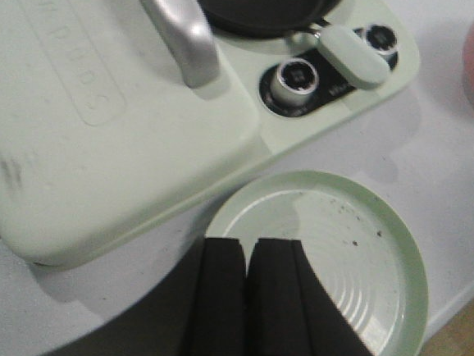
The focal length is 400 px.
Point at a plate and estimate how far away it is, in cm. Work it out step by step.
Position in the image: (360, 248)
Opposite edges: (249, 183), (426, 317)
Size in the image = √((426 − 249)² + (317 − 183)²) = 222 px
Physical size ≈ 17.3 cm
Distance from the camera = focal length × physical size ÷ size in the image = 400 × 17.3 ÷ 222 = 31.2 cm
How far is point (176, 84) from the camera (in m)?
0.246
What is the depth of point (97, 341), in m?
0.068
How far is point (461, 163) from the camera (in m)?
0.395
